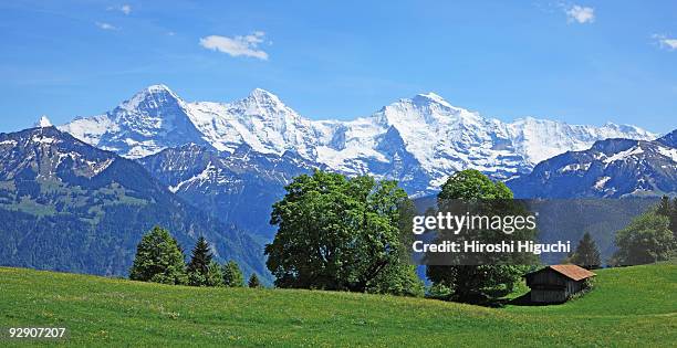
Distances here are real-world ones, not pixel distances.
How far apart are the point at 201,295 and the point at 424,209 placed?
102 feet

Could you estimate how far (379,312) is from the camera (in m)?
53.0

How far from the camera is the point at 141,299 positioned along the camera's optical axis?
50.9m

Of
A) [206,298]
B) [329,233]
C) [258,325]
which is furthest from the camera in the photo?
[329,233]

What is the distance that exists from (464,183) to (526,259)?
10.5 m

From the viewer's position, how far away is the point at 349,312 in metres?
52.1

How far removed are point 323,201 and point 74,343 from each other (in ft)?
130

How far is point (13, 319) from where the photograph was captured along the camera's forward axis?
39.6 meters

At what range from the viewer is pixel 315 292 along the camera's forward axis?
200ft

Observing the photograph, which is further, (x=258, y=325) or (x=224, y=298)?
(x=224, y=298)

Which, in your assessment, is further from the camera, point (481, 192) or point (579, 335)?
point (481, 192)

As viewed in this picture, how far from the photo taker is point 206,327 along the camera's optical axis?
143 ft

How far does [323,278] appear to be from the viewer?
74.0 metres

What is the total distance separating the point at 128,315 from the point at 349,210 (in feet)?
104

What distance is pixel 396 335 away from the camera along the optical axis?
1784 inches

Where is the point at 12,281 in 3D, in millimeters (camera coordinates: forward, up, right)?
(55438, -8258, -25072)

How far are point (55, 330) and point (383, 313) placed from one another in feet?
76.7

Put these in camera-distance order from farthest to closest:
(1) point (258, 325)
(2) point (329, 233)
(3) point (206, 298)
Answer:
(2) point (329, 233)
(3) point (206, 298)
(1) point (258, 325)

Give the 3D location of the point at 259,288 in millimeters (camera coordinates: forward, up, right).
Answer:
(64438, -10291, -7075)

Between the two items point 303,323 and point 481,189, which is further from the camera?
point 481,189

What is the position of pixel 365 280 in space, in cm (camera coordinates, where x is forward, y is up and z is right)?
(7638, -1126, 287)

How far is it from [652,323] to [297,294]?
27.3m

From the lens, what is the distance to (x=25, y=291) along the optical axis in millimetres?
50469
